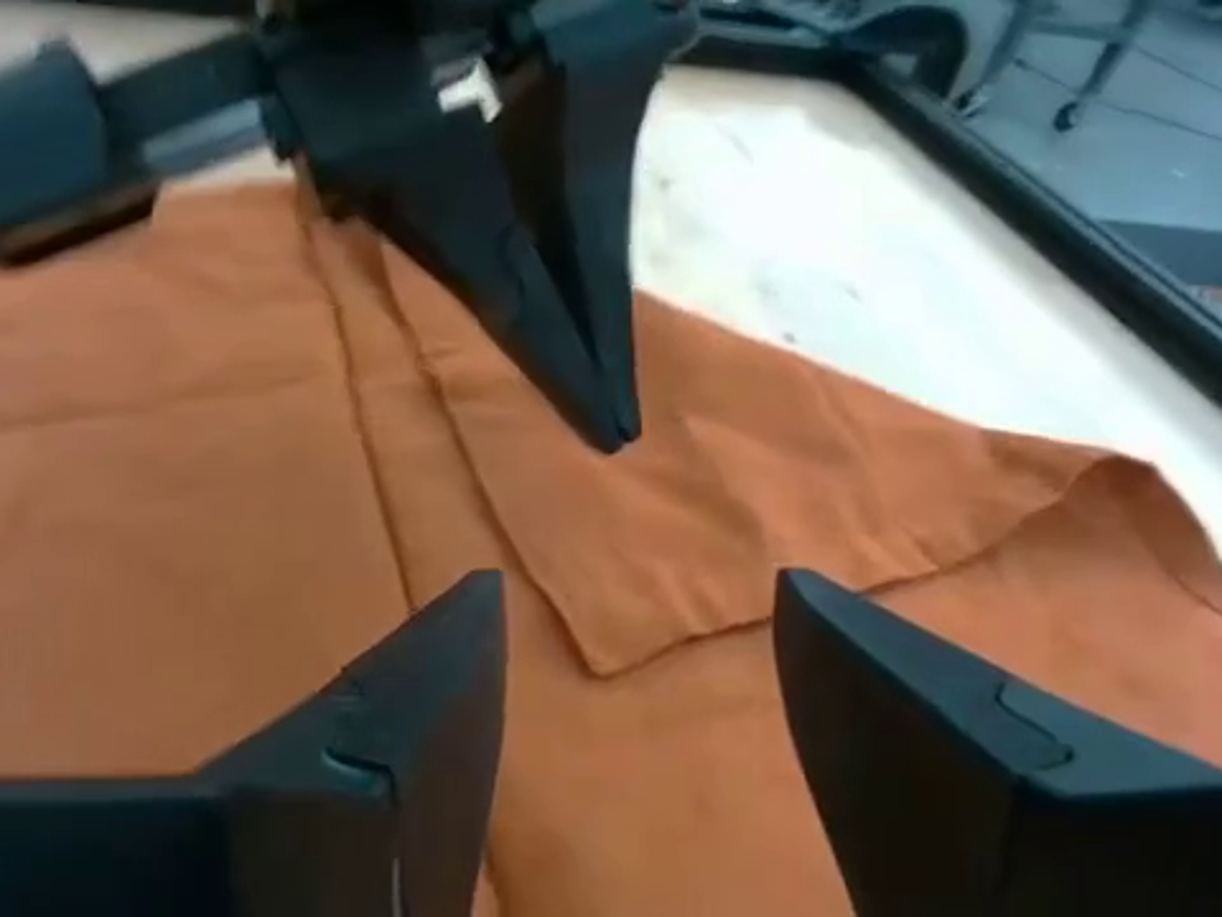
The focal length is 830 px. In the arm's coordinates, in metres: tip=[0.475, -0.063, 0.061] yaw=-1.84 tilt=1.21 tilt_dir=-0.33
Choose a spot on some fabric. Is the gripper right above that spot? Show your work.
Fabric: at (133, 467)
Going straight down, the gripper lands at: (569, 820)
Offset right in the image ≈ -0.105 m
Offset up in the image ≈ 0.074 m
Image right, in the arm's axes = (cos(yaw), sin(yaw)) = (cos(-1.84), sin(-1.84)) = (-0.266, -0.964)
Image up, in the arm's axes = (-sin(yaw), cos(yaw)) = (0.964, -0.266)
Move = offset right × image right + offset up × image up = -0.105 × (-0.266, -0.964) + 0.074 × (0.964, -0.266) = (0.099, 0.082) m
New position = tip + move = (0.475, -0.063) + (0.099, 0.082) = (0.574, 0.019) m
Length of the move = √(0.099² + 0.082²) = 0.129 m
Lined up (within 0.02 m)? 0.129 ≥ 0.02, so no
